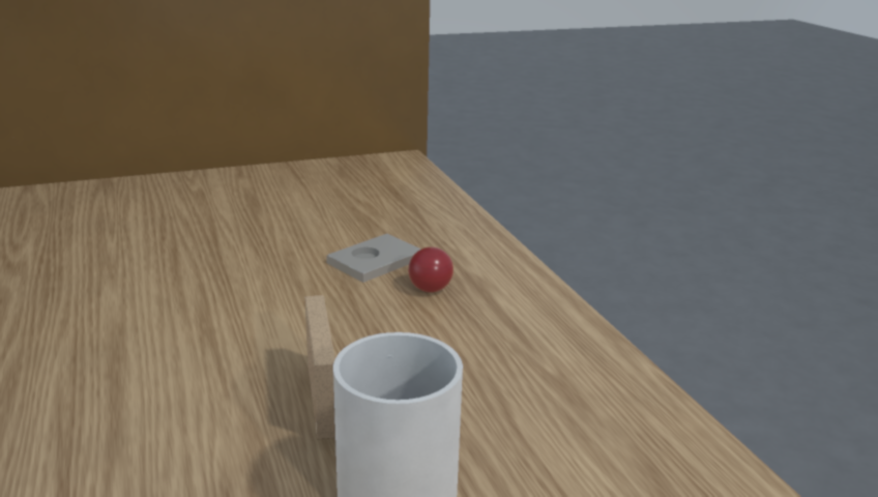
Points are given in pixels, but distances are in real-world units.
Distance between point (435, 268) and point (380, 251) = 3.6 inches
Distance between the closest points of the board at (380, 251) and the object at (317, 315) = 5.1 inches
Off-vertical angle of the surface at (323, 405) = 0 deg
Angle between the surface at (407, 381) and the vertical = 0 deg
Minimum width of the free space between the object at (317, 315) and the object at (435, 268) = 4.8 inches
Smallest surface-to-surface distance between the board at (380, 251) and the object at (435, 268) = 1.2 inches
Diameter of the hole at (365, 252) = 1.0 inches
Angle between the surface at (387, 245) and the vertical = 90 deg
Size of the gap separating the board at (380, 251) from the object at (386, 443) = 8.1 inches
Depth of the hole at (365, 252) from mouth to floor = 0.3 inches
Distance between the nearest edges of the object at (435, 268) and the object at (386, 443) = 6.9 inches
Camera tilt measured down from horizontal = 25 deg
